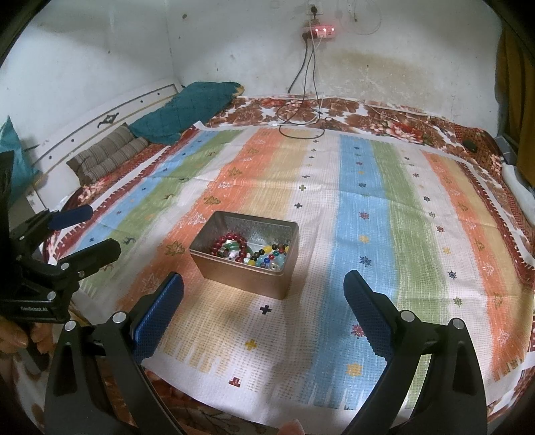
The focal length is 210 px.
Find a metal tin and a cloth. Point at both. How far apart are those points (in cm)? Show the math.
Metal tin: at (259, 230), depth ≈ 33.0 cm
Cloth: at (199, 100), depth ≈ 90.3 cm
Gap across the image ≈ 71.8 cm
Depth gap = 90.3 - 33.0 = 57.3 cm
Total distance = √(gap across the image² + depth gap²) = √(71.8² + 57.3²) = 91.9 cm
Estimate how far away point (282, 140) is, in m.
0.672
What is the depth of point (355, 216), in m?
0.379
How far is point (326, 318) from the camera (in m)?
0.239
